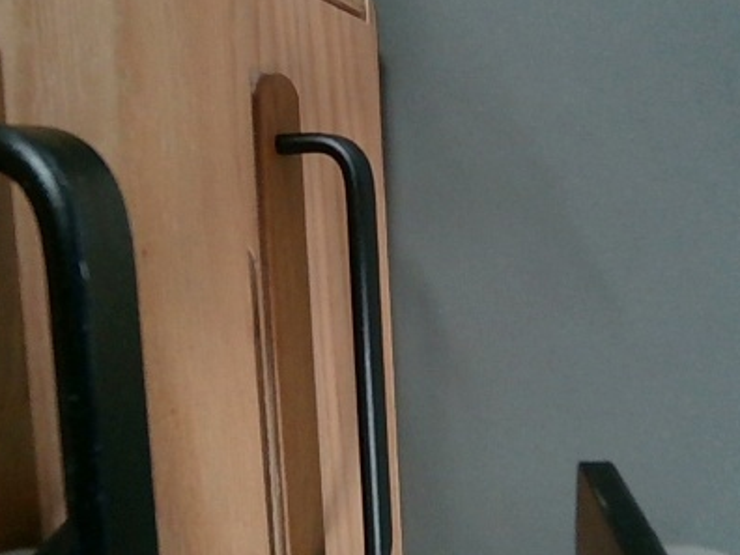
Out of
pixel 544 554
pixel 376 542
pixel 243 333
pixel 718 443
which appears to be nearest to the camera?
pixel 243 333

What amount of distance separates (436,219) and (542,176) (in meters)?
0.059

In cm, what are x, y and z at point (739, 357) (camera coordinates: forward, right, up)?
(33.2, 17.3, -3.8)

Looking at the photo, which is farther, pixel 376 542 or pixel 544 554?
pixel 544 554

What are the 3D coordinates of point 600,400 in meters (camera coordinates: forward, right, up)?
(0.357, 0.115, -0.061)

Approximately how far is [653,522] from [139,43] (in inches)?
12.70

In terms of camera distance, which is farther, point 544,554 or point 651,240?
point 544,554

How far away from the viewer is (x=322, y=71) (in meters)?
0.297

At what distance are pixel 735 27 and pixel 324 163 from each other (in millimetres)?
195

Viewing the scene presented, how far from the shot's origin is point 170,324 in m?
0.187

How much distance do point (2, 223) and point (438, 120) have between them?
0.263 metres

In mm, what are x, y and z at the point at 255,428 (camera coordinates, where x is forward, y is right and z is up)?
(233, -36, -48)

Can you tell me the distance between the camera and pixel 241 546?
0.726 ft

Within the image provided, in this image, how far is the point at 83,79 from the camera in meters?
0.153

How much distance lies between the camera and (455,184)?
0.365m

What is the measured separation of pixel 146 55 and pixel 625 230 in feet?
0.800

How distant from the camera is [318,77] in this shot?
0.961 ft

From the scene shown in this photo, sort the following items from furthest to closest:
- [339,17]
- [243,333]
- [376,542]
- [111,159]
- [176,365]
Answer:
[339,17] → [376,542] → [243,333] → [176,365] → [111,159]

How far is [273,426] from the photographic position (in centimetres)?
24.6

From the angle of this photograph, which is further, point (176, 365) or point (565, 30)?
point (565, 30)

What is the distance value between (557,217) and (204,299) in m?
0.204

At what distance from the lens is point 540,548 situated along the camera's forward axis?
14.91 inches

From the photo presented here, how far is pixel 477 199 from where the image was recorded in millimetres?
362
